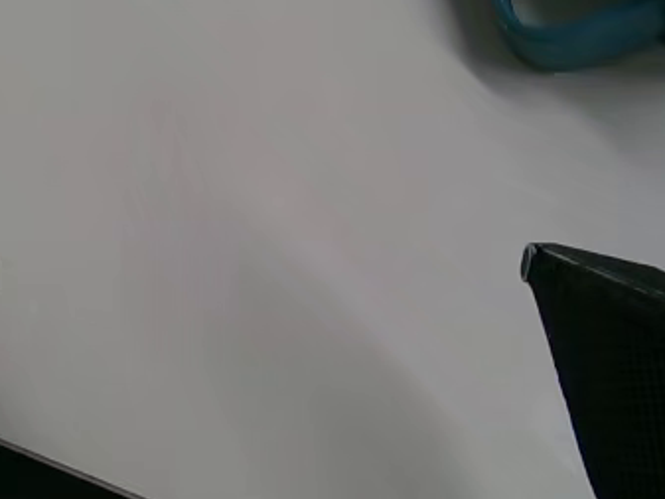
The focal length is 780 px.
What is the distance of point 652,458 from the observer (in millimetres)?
80

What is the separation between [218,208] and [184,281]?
0.058 feet

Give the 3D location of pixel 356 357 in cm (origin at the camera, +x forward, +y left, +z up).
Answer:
(14.8, -0.4, -2.0)

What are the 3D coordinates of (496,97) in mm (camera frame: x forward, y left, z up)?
(174, -35, 33)

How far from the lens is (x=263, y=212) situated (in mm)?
161

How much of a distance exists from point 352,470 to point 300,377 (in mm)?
19

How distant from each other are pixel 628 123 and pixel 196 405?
0.351 feet

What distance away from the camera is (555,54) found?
0.167 meters

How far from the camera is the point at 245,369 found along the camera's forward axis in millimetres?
147

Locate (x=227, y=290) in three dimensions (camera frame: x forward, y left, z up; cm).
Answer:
(15.3, 2.1, -0.8)

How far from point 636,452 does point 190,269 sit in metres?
0.093

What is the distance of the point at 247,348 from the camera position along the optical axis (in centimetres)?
14.8

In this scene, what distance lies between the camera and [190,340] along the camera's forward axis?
0.148m

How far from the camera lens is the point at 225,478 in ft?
0.456

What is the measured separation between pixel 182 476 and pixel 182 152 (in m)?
0.067

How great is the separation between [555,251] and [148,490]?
0.081 m

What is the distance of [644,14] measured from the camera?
161mm

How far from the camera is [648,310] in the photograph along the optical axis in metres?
0.080
